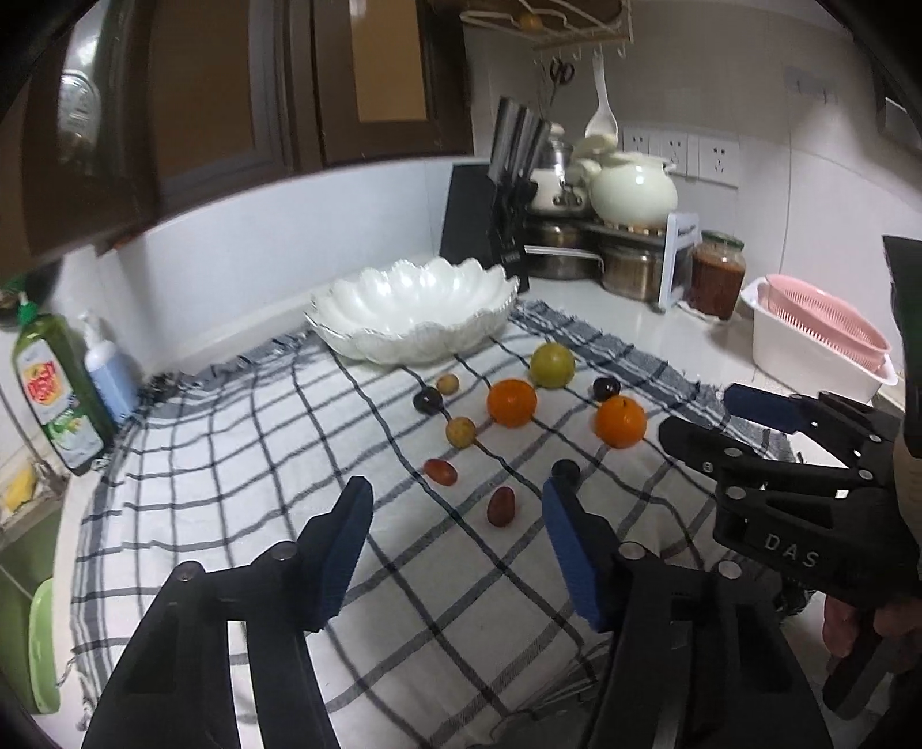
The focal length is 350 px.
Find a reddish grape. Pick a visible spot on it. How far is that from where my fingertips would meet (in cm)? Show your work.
Where the fingertips would meet: pixel (456, 483), depth: about 13.1 cm
Reddish grape: pixel (500, 506), depth: about 23.5 cm
Forward = object depth - fingertip depth = 23.5 - 13.1 = 10.4 cm
Right of the fingertips: about 3.0 cm
Down from the fingertips: about 4.5 cm
Straight-line distance = sqrt(forward^2 + right^2 + down^2) = sqrt(10.4^2 + 3.0^2 + 4.5^2) = 11.7 cm
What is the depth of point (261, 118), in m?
0.44
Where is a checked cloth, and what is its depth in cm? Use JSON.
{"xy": [231, 461], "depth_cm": 30.1}
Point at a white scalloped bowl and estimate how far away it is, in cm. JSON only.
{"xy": [412, 311], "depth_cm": 53.7}
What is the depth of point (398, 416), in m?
0.34
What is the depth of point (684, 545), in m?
0.20
